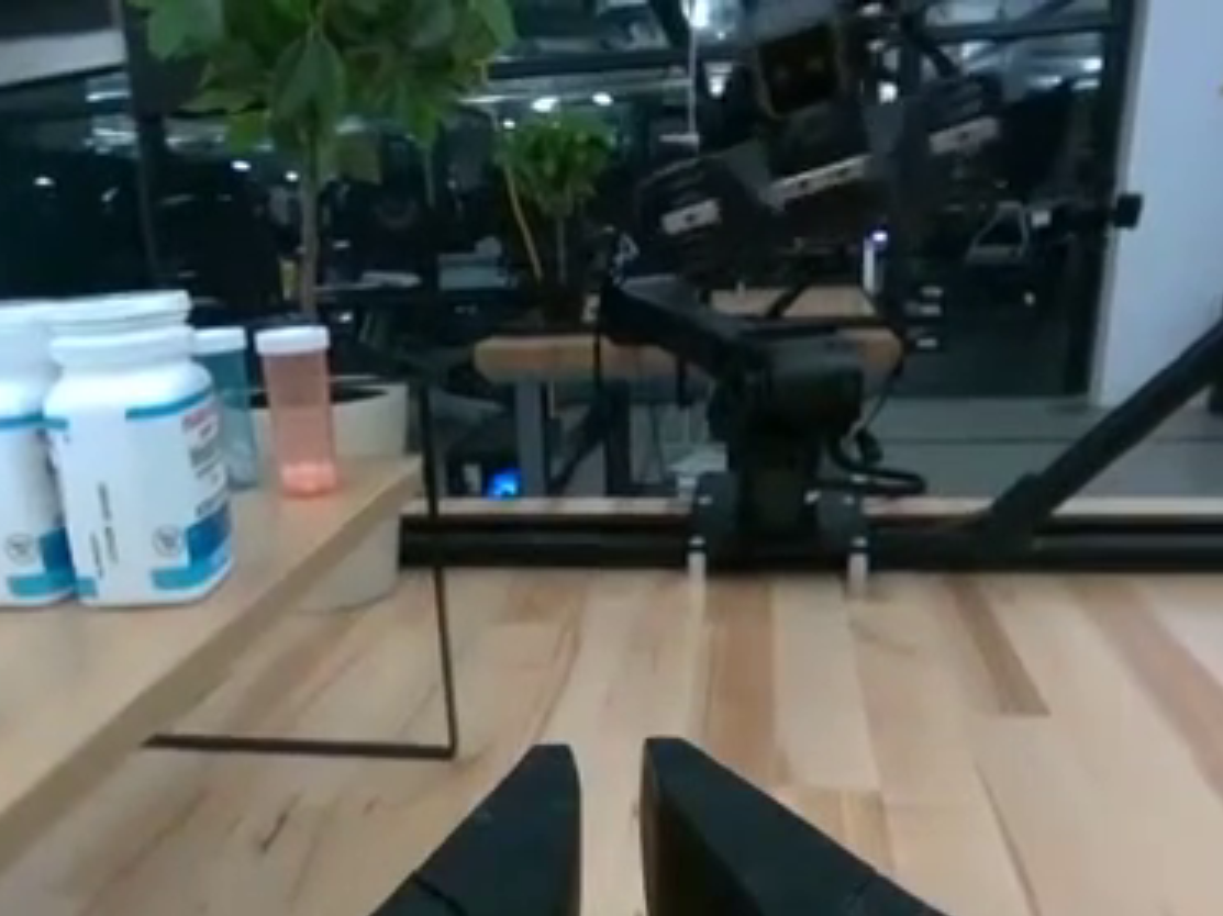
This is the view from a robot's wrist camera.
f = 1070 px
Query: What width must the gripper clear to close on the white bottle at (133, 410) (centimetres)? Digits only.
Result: 4.3
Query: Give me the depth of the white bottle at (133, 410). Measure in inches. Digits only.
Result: 11.0
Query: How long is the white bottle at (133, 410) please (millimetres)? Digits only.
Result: 73
